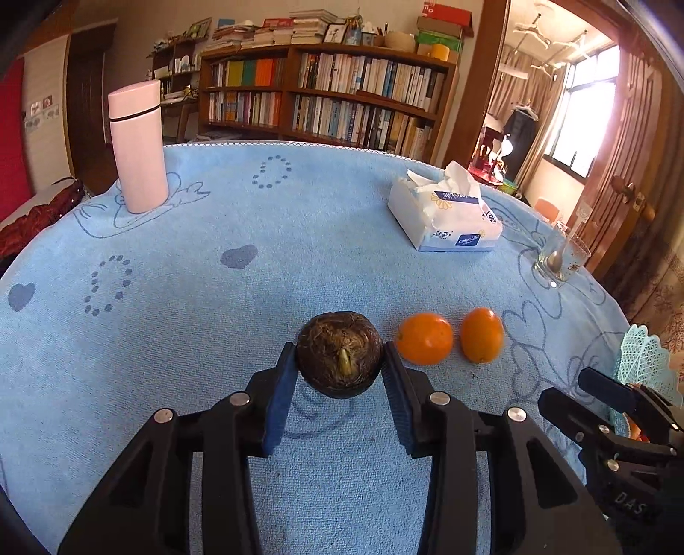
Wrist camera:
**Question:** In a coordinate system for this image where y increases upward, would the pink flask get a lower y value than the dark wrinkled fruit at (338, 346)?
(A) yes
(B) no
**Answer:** B

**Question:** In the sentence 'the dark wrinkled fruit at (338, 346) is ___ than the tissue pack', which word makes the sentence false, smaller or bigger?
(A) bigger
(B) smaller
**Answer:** A

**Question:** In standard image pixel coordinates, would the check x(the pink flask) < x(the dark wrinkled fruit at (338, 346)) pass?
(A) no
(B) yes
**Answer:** B

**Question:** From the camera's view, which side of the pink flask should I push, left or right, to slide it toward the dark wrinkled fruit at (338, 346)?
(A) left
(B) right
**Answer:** A

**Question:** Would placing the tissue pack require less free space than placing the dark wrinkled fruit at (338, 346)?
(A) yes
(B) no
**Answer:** B

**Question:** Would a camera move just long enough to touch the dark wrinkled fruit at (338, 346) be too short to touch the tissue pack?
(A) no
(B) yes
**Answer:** B

